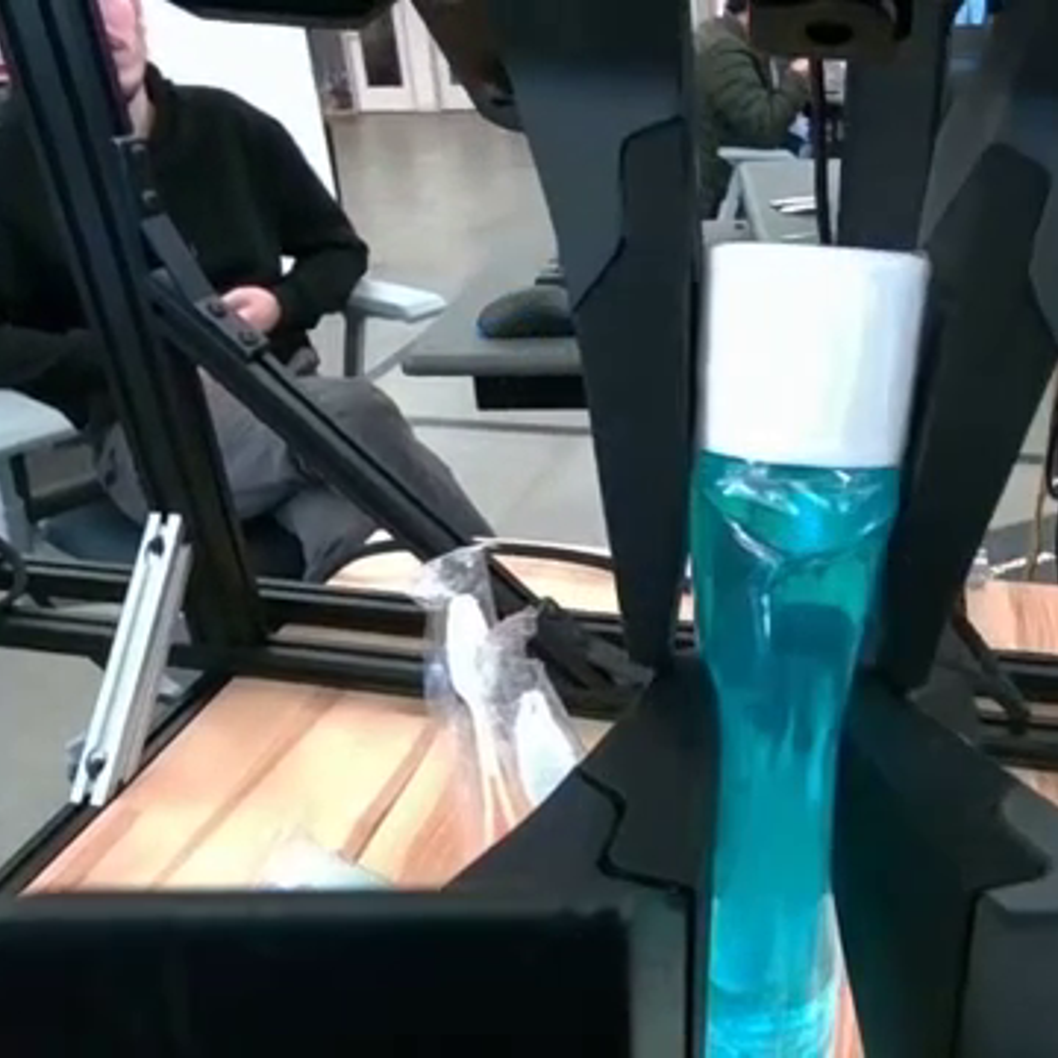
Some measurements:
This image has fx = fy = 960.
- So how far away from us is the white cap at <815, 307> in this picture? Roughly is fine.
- about 0.08 metres
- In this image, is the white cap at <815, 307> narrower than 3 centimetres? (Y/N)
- Y
